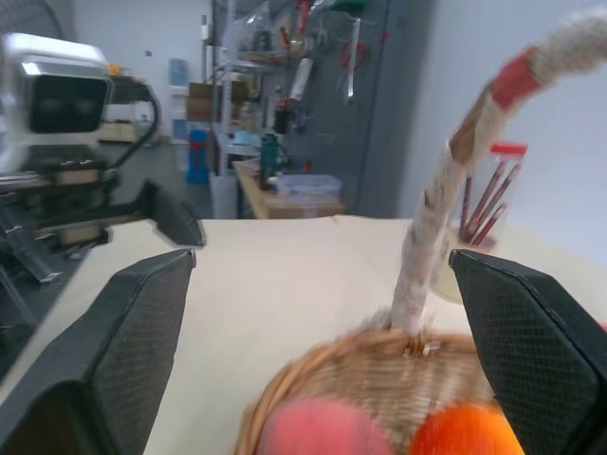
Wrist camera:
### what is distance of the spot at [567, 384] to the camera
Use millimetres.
approx. 60 millimetres

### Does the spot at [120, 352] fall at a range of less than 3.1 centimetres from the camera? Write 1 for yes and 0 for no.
0

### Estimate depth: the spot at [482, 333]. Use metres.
approx. 0.087 metres

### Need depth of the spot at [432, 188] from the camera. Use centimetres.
approx. 18.6 centimetres

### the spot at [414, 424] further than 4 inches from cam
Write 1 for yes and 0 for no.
1

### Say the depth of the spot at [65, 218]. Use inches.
approx. 8.6 inches

